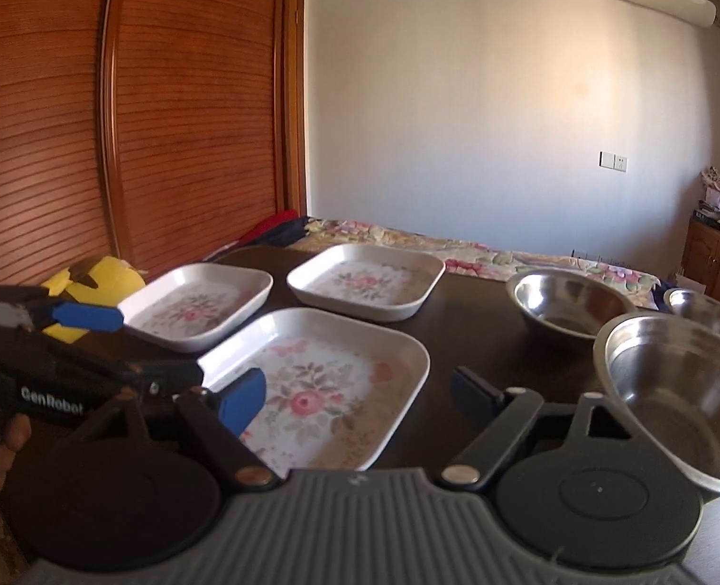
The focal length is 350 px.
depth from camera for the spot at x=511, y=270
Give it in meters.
Around 1.124 meters.

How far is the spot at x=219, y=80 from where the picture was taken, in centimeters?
Around 89.1 centimeters.

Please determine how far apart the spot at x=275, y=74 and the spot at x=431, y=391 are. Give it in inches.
Around 50.4 inches.

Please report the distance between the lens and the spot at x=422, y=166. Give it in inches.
Around 78.0 inches.

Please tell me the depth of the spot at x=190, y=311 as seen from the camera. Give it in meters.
Around 0.333 meters.

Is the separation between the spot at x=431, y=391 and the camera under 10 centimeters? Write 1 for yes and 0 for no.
0

